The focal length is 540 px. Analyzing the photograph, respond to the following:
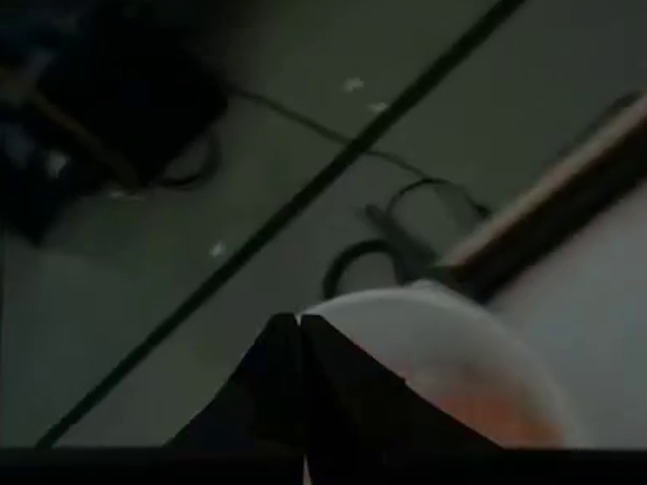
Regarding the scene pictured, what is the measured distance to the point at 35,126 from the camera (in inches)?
78.14

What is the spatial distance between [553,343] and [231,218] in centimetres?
163.4

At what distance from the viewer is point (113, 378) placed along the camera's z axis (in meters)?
1.965

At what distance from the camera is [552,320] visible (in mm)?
304

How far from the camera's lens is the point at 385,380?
77mm

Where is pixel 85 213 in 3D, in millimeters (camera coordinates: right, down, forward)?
(-1203, -147, 2573)

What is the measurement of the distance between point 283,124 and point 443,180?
69.6 cm

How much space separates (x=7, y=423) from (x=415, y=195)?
2.114m

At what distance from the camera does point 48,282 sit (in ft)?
8.330

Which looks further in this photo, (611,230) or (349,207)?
(349,207)

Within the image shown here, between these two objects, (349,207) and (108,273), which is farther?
(108,273)

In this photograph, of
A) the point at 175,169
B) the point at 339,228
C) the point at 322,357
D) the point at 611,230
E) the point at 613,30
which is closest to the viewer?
the point at 322,357

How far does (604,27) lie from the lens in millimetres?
1342

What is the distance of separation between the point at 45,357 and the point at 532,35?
2.262m

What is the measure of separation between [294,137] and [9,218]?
82.98 inches

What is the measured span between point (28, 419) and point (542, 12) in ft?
7.960

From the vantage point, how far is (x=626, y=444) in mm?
263

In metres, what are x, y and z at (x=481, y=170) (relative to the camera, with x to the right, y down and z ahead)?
(0.384, -0.177, 1.378)

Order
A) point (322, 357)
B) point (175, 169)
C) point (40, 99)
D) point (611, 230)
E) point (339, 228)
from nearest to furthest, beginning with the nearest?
point (322, 357), point (611, 230), point (339, 228), point (40, 99), point (175, 169)

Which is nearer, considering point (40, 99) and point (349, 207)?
point (349, 207)

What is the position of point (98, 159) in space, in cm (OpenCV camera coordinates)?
(-91.9, -34.1, 208.9)

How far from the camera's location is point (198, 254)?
6.235 ft

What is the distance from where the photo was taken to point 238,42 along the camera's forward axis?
2295mm
